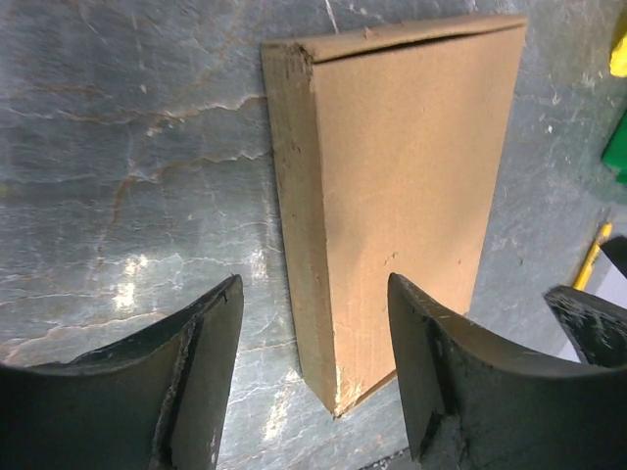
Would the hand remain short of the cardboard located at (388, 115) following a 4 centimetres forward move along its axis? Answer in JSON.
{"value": true}
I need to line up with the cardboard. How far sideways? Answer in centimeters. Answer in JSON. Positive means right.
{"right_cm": 3.0}
